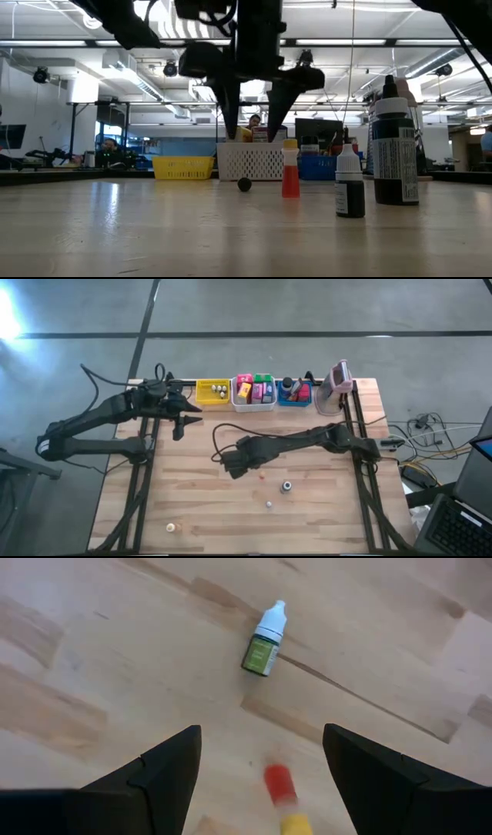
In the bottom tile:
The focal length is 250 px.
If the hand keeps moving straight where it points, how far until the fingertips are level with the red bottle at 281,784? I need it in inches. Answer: ~1.6 in
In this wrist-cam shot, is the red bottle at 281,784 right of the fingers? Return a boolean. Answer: true
